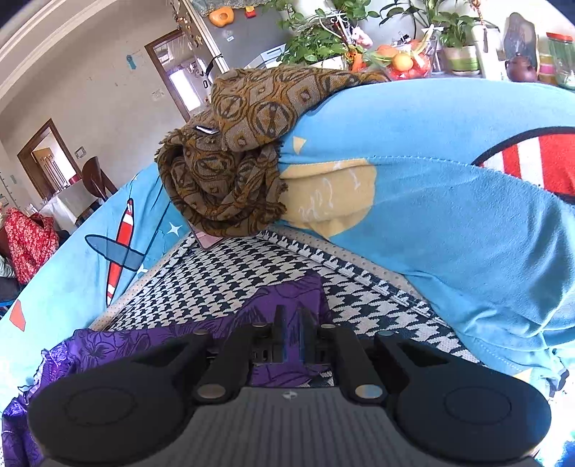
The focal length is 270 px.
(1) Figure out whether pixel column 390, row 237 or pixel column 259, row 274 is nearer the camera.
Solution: Pixel column 390, row 237
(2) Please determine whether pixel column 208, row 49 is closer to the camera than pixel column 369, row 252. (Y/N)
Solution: N
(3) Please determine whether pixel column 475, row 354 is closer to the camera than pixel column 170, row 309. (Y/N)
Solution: Y
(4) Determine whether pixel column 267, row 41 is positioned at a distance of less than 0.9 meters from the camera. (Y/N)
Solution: N
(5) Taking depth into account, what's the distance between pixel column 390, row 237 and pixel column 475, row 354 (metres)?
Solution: About 0.119 meters
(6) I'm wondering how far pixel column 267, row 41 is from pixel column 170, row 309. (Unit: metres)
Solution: About 1.869 meters
